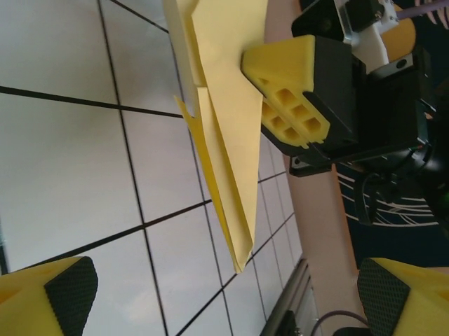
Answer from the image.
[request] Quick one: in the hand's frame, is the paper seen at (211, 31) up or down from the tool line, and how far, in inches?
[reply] up 2.9
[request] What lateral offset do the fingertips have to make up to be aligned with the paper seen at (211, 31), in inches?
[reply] left 0.3
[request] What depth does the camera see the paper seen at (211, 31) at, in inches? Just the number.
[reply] 5.4
